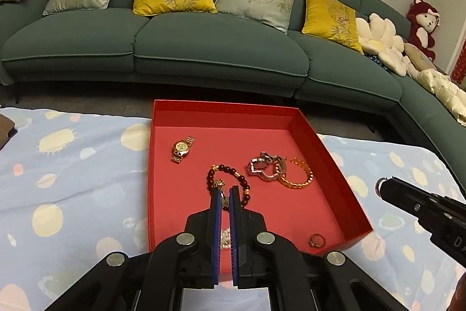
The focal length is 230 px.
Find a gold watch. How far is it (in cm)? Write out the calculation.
Pixel: (182, 149)
Endpoints: (174, 162), (187, 137)
Apparent size = √((187 − 174)² + (162 − 137)²) = 28 px
True size ≈ 3.9 cm
Distance = focal length × true size / apparent size = 230 × 3.9 / 28 = 32.0 cm
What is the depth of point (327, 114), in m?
1.271
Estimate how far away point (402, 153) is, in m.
0.438
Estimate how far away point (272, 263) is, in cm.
6.6
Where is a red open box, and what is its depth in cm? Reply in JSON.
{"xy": [334, 171], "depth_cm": 27.9}
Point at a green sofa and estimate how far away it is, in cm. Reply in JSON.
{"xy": [189, 47], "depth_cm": 75.3}
